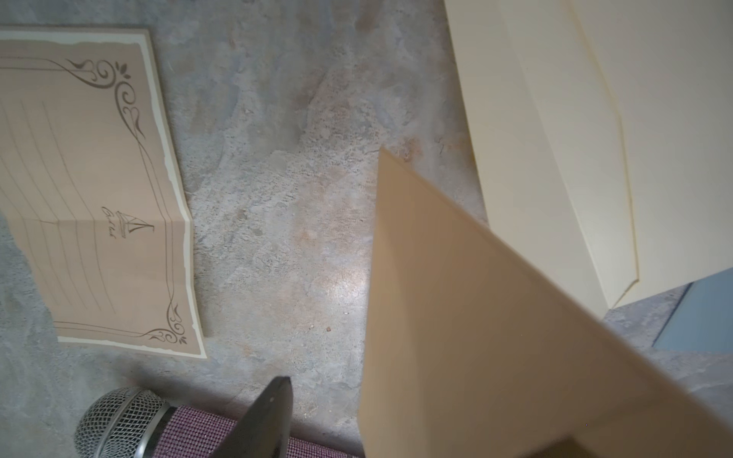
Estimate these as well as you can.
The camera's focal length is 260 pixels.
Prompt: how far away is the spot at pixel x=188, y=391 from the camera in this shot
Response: 21.4 cm

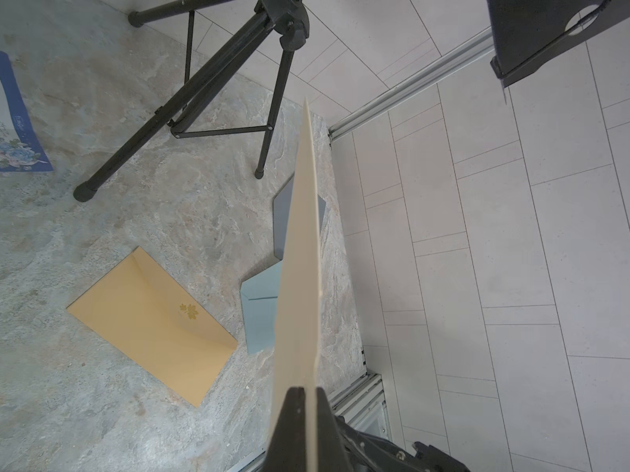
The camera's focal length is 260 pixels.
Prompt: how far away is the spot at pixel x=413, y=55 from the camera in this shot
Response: 62.6 cm

